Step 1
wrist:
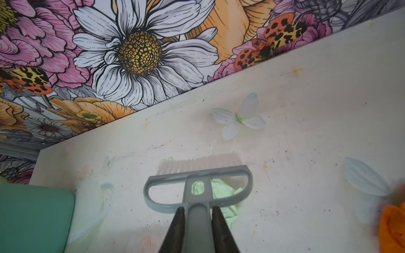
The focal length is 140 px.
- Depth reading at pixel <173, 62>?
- 32.0 centimetres.
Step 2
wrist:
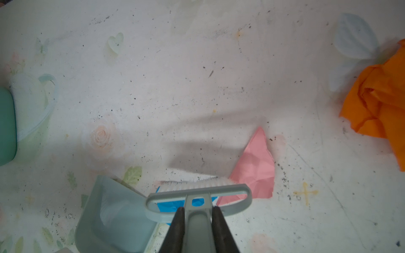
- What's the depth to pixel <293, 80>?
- Somewhere near 17.6 centimetres.
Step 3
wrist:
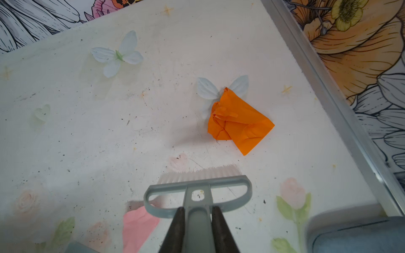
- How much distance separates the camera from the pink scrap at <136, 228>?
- Close to 23.7 centimetres.
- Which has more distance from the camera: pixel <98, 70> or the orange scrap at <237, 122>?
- Pixel <98, 70> is the more distant one.
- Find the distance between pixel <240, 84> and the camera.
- I'd estimate 28.0 centimetres.
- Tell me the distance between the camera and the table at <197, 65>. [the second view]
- Its depth is about 20.9 centimetres.
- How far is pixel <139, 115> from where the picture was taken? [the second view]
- Roughly 23.7 centimetres from the viewpoint.
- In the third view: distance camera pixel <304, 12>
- I'd estimate 33.2 centimetres.
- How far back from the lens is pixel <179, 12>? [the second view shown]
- 21.5 centimetres, roughly.
